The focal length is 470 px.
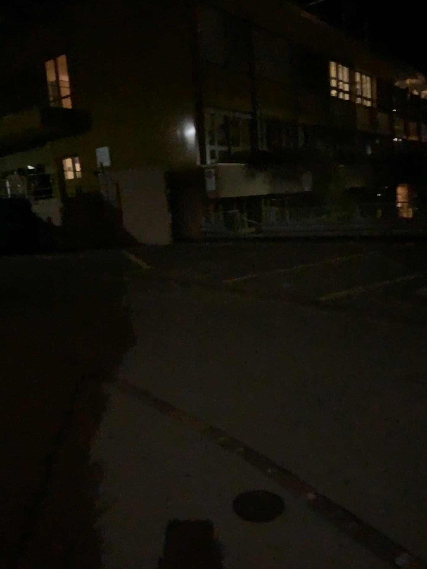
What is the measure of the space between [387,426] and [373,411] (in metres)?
0.24

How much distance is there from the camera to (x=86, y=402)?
388cm

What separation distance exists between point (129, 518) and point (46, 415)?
60.5 inches

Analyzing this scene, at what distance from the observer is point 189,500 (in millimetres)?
2500

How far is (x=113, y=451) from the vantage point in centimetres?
306

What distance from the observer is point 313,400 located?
12.0 ft

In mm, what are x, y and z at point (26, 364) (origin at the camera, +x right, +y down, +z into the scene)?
(-1886, 876, 4816)

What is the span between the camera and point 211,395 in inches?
153

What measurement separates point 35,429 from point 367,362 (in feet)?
9.54

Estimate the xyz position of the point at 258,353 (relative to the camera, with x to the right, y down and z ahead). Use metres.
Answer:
(0.46, 0.77, 4.84)

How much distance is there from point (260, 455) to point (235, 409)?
70cm

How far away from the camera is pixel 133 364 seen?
4734 mm

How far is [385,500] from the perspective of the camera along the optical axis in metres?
2.44

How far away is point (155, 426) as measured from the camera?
3375 millimetres

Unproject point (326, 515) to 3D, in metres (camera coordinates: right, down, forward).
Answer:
(0.56, 1.17, 2.33)

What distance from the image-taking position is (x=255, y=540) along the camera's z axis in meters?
2.20
